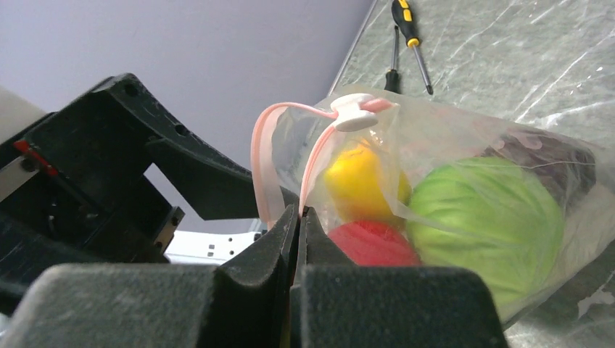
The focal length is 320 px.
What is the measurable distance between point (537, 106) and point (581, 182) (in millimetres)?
103

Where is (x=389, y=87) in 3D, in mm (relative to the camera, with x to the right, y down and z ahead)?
(122, -137, 506)

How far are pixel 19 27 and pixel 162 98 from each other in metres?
0.203

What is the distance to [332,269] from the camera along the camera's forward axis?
0.112 feet

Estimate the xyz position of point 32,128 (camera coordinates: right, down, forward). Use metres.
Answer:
(-0.125, -0.020, 0.139)

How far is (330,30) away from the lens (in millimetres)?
661

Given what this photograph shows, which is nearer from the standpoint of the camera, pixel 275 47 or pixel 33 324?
pixel 33 324

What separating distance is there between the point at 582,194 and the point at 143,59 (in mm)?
624

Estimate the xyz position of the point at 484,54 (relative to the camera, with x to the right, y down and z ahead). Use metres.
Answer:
(0.227, -0.156, 0.412)

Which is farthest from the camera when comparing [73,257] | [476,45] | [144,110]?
[476,45]

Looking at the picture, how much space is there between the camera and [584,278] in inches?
11.09

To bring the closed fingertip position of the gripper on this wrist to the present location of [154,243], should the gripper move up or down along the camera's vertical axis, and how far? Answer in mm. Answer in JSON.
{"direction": "down", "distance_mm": 23}

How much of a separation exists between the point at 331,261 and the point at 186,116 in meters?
0.589

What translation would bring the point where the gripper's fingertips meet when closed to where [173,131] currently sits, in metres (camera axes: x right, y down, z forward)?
(-0.072, -0.041, 0.025)

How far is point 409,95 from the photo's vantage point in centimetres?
49.2

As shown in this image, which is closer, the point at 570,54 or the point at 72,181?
the point at 72,181

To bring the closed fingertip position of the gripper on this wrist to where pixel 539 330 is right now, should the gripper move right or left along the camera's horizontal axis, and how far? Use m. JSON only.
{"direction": "right", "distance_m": 0.222}

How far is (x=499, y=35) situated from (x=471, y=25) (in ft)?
0.162

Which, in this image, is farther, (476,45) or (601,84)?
(476,45)

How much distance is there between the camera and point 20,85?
18.41 inches

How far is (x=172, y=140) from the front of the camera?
171 mm

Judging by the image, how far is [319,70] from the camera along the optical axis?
27.08 inches

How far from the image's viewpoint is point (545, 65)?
0.351 metres

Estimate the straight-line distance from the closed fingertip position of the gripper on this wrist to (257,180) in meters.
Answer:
0.039

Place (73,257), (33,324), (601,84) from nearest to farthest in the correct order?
1. (33,324)
2. (73,257)
3. (601,84)

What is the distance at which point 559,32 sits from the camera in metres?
0.349
